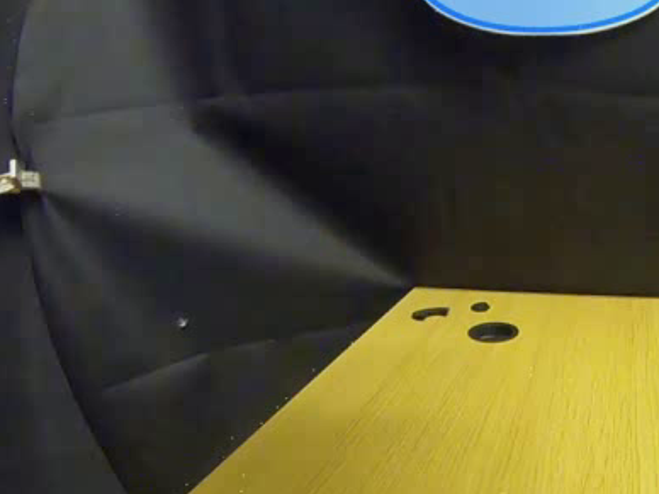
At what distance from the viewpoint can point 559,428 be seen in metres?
0.352

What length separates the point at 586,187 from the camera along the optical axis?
0.535 metres

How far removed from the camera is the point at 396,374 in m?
0.492

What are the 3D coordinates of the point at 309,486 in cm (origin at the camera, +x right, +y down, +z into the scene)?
(-2.4, 17.4, 32.7)

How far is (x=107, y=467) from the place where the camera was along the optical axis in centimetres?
59.7

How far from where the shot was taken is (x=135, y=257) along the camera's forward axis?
63.6 centimetres

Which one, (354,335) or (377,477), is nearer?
(377,477)

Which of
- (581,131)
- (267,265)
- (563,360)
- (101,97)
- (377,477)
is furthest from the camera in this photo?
(267,265)

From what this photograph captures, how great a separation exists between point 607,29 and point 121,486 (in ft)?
2.694

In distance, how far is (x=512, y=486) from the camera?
0.971ft

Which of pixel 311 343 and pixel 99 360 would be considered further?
pixel 311 343

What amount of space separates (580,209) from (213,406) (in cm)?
55.5

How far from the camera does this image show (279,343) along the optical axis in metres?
0.749

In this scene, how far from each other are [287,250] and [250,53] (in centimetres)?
28.3

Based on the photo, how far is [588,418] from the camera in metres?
0.357

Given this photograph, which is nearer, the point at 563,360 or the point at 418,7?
the point at 563,360

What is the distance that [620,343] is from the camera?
1.561ft

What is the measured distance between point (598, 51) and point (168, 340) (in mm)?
627

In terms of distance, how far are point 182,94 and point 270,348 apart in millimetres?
398

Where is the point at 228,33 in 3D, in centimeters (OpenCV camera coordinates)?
(-14.6, -29.1, 61.9)

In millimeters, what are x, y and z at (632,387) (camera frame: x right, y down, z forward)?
(249, 138, 388)

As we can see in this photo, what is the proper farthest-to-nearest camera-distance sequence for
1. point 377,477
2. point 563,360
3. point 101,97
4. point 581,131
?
1. point 101,97
2. point 581,131
3. point 563,360
4. point 377,477

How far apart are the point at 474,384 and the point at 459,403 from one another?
37 mm
